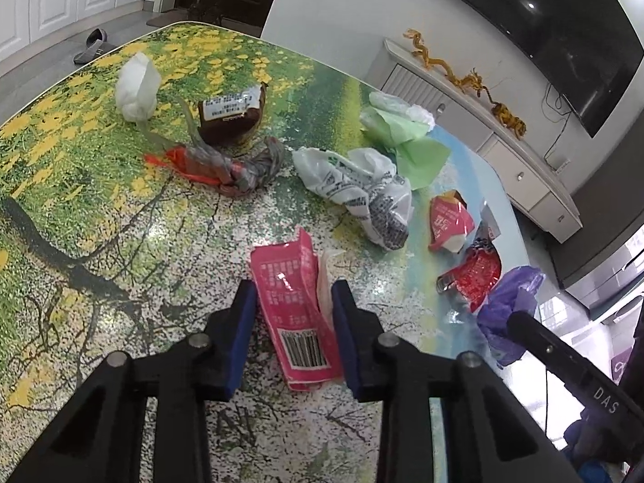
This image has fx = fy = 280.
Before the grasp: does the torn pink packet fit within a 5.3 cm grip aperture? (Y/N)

Y

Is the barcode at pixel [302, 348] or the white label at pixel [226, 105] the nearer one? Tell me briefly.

The barcode, by the look of it.

